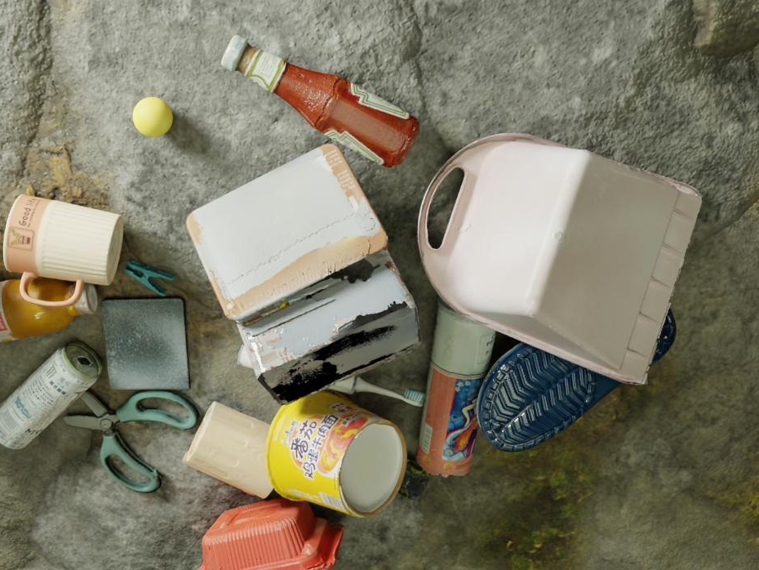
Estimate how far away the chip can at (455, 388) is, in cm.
86.8
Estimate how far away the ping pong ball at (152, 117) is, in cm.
76.9
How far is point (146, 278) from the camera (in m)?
0.847
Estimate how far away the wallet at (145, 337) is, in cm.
88.6
